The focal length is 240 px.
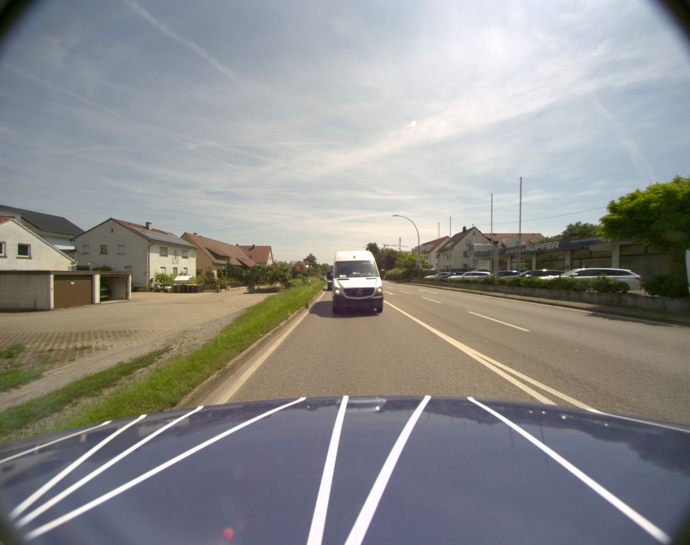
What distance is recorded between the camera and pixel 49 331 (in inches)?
383

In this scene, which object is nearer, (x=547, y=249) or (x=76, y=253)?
(x=547, y=249)

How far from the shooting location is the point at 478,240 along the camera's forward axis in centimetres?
5410

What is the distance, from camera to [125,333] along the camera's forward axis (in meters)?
9.01

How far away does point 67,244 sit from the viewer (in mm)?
32600

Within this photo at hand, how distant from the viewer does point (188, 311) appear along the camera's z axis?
1488cm

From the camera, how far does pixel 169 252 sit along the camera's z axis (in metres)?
34.8

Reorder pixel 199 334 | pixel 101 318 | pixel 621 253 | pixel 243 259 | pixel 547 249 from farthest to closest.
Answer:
pixel 243 259 > pixel 547 249 > pixel 621 253 > pixel 101 318 > pixel 199 334

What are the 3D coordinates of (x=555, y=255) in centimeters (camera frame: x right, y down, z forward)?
(2061, -200, 2392)

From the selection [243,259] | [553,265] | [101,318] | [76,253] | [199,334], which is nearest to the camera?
[199,334]

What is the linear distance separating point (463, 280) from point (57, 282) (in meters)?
29.7

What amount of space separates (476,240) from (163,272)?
58763 mm

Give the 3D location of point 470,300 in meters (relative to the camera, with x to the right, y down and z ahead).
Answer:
(7.02, 1.42, 13.72)

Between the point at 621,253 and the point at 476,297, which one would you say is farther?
the point at 621,253

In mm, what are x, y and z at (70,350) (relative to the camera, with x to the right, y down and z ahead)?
(-8036, 2195, 7063)

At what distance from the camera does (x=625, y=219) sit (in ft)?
27.0

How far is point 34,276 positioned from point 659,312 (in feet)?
100

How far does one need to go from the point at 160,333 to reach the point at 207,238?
51.8 meters

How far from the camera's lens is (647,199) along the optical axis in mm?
8088

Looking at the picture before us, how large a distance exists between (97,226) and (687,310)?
47.7 metres

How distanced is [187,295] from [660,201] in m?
35.1

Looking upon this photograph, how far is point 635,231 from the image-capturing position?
8179 millimetres

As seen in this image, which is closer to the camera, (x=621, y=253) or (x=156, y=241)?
(x=621, y=253)
